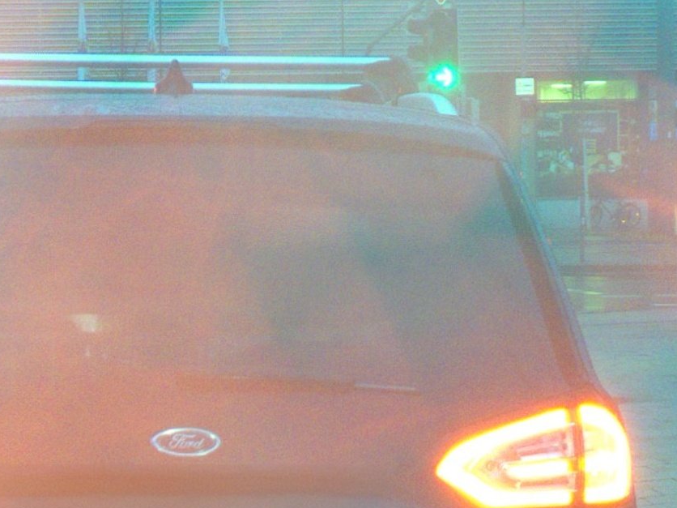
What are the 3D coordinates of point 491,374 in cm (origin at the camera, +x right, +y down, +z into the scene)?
(26, 20, 471)

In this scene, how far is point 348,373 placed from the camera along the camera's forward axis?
4823 millimetres

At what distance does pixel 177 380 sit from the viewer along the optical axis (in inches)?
187

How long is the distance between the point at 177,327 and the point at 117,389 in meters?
0.15

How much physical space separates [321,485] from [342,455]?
67 millimetres

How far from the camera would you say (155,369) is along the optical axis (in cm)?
475

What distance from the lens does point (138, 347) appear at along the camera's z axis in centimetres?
473

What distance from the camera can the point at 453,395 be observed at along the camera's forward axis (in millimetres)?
4770

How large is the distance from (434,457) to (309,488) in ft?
0.73

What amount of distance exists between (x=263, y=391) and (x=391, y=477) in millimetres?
264

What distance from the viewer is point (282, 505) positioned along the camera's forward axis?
4741 millimetres

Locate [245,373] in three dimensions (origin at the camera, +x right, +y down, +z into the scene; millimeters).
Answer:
(-158, 203, 4749)

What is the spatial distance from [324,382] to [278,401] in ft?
0.29

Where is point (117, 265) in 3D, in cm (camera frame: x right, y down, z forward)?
(-38, 2, 476)

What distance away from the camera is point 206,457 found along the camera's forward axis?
4717 millimetres

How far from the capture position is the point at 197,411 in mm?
4756

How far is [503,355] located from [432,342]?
18 cm

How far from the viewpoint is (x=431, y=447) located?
482 centimetres
